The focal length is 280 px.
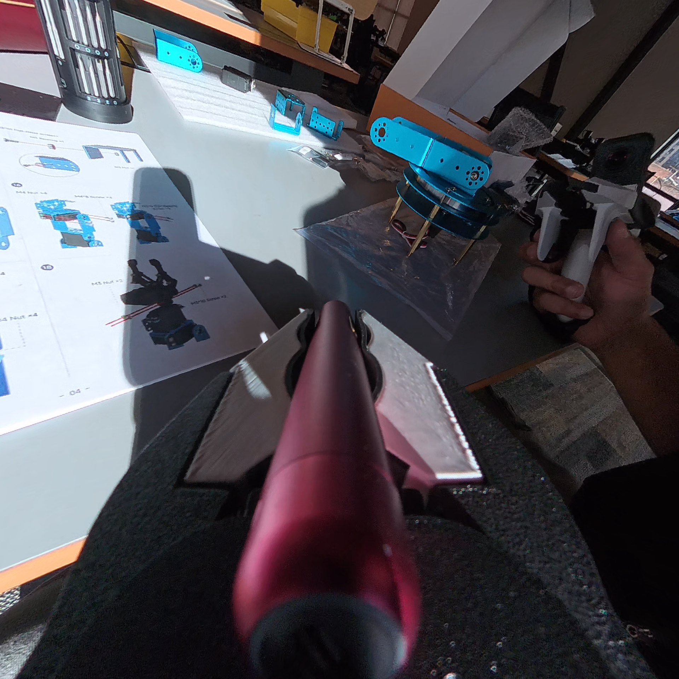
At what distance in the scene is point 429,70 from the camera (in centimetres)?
52.8

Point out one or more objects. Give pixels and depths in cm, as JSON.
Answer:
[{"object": "printed instruction sheet", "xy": [92, 257], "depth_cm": 17.6}, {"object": "black bit holder", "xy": [88, 62], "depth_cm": 25.4}, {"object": "blue metal turntable assembly", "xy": [437, 172], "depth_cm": 29.2}, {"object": "small servo", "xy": [238, 79], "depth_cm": 47.9}, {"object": "plastic bag", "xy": [386, 257], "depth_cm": 30.7}, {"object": "maroon screwdriver handle", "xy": [330, 441], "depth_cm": 5.7}]

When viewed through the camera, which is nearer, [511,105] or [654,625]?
[654,625]

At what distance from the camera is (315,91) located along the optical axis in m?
1.225

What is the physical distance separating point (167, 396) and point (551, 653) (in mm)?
155

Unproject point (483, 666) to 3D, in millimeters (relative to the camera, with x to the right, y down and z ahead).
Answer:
(19, 43, 37)

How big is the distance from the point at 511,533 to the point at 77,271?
0.757ft

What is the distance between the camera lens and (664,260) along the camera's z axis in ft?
5.557

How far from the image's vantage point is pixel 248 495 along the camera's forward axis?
63 millimetres

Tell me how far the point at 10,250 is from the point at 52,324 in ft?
0.198

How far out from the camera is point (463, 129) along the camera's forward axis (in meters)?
0.774

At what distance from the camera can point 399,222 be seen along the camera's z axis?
0.371m

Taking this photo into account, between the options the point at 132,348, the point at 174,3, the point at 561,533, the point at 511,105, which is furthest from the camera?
the point at 511,105

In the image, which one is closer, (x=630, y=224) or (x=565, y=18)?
(x=630, y=224)

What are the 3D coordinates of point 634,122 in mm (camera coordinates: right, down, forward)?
(4599, -3375, 4439)

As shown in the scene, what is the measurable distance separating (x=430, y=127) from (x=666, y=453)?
621 millimetres

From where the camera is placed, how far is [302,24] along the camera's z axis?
46.02 inches

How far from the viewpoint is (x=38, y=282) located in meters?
0.153
